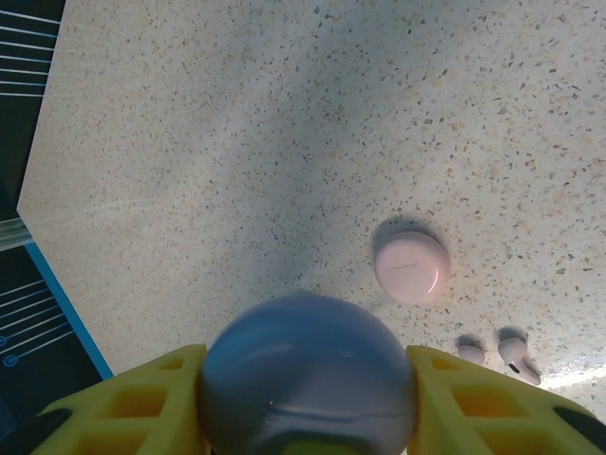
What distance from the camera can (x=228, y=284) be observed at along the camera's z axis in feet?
1.213

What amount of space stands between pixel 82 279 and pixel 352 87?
0.515m

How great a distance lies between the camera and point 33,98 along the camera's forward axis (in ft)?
1.561

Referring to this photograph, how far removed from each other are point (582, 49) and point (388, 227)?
5.48 inches

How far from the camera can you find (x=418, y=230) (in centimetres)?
24.6

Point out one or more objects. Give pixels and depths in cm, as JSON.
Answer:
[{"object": "purple case", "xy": [308, 361], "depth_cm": 7.4}]

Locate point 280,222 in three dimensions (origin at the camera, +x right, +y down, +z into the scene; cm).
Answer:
(-2.0, -0.8, 31.0)

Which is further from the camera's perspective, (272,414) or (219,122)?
(219,122)

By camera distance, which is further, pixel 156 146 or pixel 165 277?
pixel 165 277

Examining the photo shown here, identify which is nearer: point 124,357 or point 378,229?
point 378,229

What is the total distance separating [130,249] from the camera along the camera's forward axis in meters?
0.459

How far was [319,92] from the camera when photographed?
0.259 m

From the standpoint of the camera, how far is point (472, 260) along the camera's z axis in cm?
23.1

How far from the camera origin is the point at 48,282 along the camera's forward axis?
67.0 centimetres

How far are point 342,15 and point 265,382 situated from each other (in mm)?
235

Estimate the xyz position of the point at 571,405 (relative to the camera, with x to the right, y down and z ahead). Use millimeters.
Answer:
(47, 31, 65)

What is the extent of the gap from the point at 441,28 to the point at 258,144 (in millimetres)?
156

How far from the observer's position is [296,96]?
26.9cm
